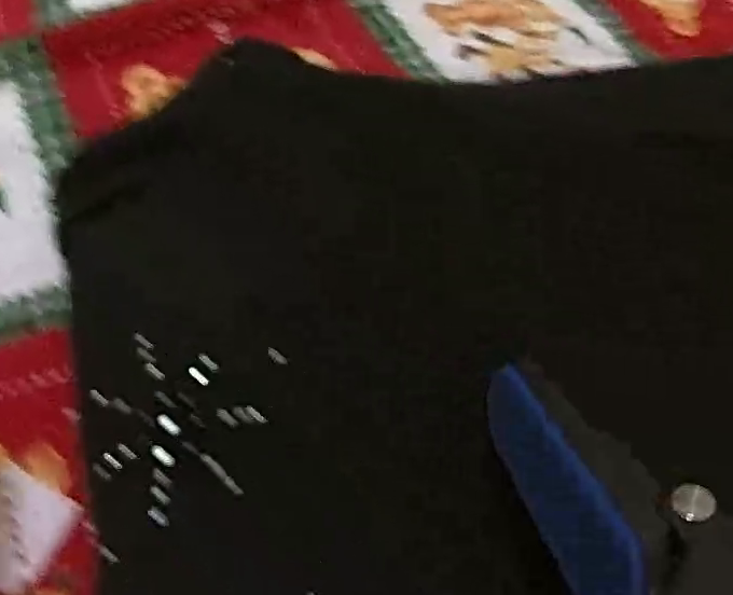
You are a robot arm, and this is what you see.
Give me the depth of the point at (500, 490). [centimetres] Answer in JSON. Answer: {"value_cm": 11.7}
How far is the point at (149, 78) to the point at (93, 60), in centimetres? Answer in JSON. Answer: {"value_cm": 2.0}
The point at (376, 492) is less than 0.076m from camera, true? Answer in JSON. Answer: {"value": false}
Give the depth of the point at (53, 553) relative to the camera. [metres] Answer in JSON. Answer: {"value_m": 0.120}
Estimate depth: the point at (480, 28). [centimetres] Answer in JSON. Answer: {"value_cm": 20.1}
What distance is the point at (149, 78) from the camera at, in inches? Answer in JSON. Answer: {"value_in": 6.9}
